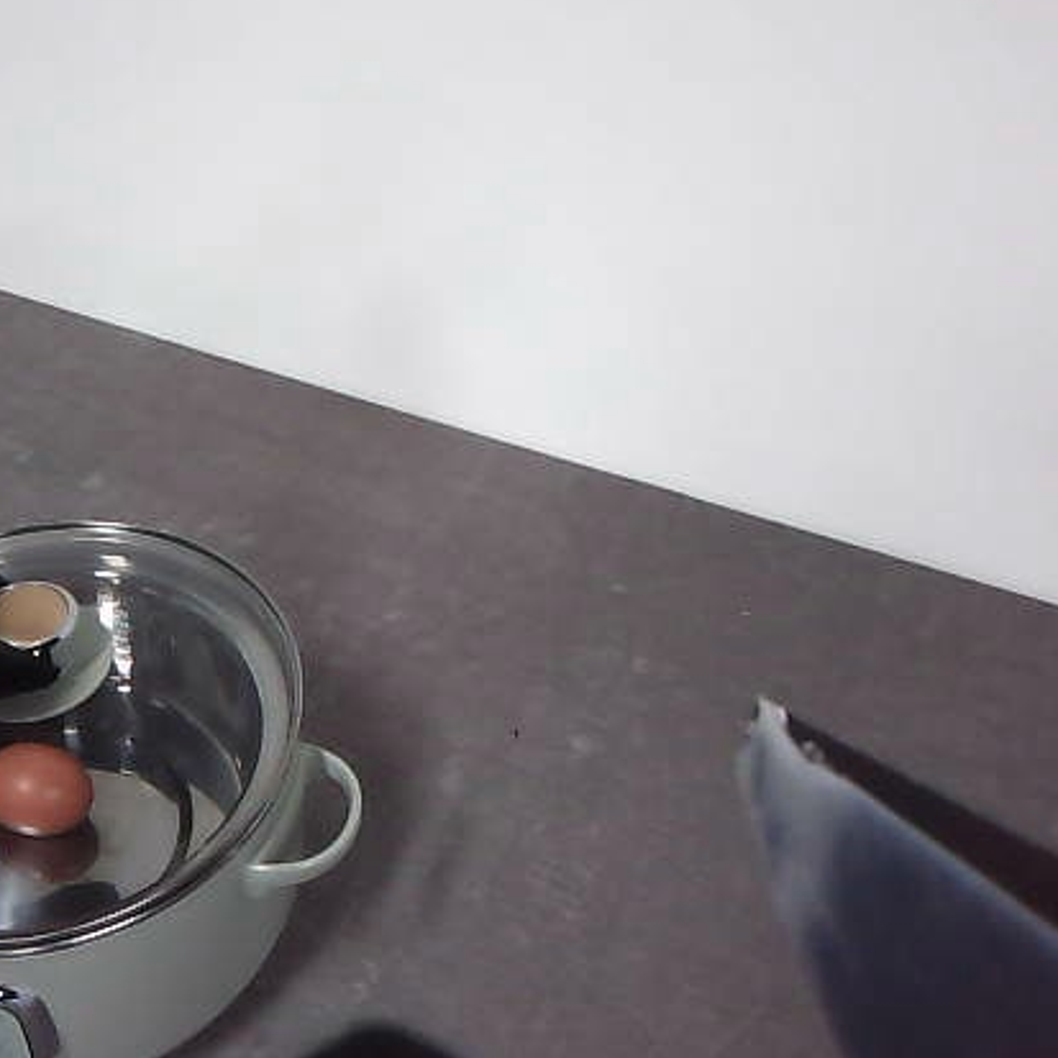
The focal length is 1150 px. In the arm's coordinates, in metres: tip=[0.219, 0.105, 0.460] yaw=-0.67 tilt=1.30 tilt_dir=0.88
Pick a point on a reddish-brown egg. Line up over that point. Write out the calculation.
Reddish-brown egg: at (37, 787)
Where the gripper would land: below the picture
Gap right in the picture ≈ -0.114 m
Gap up in the picture ≈ 0.263 m
Picture right, in the arm's axes = (cos(yaw), sin(yaw)) = (cos(-0.67), sin(-0.67)) = (0.784, -0.621)
Picture up, in the arm's axes = (-sin(yaw), cos(yaw)) = (0.621, 0.784)
Move = gap right × picture right + gap up × picture up = -0.114 × (0.784, -0.621) + 0.263 × (0.621, 0.784) = (0.074, 0.277) m
New position = tip + move = (0.219, 0.105) + (0.074, 0.277) = (0.293, 0.382) m
Distance to move = √(0.074² + 0.277²) = 0.287 m
Lined up already (within 0.02 m)? 0.287 ≥ 0.02, so no
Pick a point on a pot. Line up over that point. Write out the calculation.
Pot: at (162, 974)
Where the gripper would land: below the picture
Gap right in the picture ≈ -0.043 m
Gap up in the picture ≈ 0.179 m
Picture right, in the arm's axes = (cos(yaw), sin(yaw)) = (cos(-0.67), sin(-0.67)) = (0.784, -0.621)
Picture up, in the arm's axes = (-sin(yaw), cos(yaw)) = (0.621, 0.784)
Move = gap right × picture right + gap up × picture up = -0.043 × (0.784, -0.621) + 0.179 × (0.621, 0.784) = (0.077, 0.167) m
New position = tip + move = (0.219, 0.105) + (0.077, 0.167) = (0.296, 0.272) m
Distance to move = √(0.077² + 0.167²) = 0.184 m
Lined up already (within 0.02 m)? 0.184 ≥ 0.02, so no
